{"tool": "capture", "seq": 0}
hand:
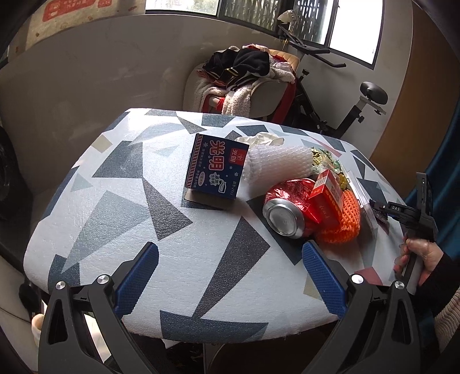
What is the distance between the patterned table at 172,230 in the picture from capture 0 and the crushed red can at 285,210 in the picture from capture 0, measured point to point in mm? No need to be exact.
150 millimetres

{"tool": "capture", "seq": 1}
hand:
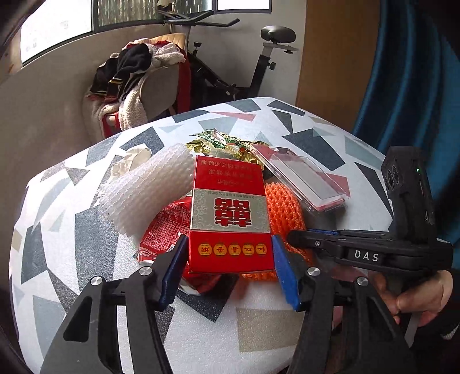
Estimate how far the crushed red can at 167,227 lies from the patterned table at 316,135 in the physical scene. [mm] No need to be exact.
397 millimetres

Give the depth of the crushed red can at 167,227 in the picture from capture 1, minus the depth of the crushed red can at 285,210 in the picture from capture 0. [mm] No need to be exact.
-33 millimetres

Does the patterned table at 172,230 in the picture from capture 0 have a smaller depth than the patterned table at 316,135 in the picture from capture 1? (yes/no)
Yes

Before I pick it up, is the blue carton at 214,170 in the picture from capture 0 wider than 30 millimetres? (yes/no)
Yes

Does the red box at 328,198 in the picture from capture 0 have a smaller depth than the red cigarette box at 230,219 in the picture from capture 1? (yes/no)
No

